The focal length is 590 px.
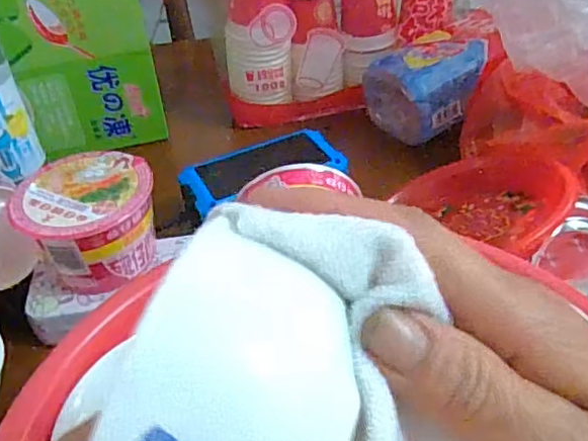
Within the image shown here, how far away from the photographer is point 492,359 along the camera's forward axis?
0.482 feet

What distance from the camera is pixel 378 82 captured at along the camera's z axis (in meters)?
0.595

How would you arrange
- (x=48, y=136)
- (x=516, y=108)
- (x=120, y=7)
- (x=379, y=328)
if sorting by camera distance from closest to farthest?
(x=379, y=328) < (x=516, y=108) < (x=120, y=7) < (x=48, y=136)

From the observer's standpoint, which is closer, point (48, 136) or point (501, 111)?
point (501, 111)

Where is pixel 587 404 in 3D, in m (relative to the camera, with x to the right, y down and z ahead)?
(0.070, 0.044, 0.143)

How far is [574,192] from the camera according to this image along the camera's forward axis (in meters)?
0.401

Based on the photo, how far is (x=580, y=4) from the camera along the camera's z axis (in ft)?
1.437

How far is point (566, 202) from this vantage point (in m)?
0.402

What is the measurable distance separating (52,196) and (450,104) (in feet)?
1.217

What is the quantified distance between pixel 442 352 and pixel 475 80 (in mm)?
481

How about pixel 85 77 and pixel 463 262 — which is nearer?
pixel 463 262

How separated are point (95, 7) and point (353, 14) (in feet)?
0.872

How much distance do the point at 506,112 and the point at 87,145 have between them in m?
0.420

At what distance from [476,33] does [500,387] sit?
54.2cm

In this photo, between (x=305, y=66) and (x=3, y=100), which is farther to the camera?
(x=305, y=66)

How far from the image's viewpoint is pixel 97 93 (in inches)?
23.74

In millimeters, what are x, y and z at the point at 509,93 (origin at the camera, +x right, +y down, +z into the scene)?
(184, -109, 513)

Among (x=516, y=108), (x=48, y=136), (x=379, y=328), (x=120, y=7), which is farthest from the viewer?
(x=48, y=136)

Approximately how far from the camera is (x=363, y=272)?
150mm

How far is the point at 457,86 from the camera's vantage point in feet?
1.871

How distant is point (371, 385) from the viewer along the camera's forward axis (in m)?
0.143

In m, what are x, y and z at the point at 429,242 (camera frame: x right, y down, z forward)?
(0.036, 0.006, 0.159)

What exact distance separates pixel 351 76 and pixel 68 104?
0.309 m
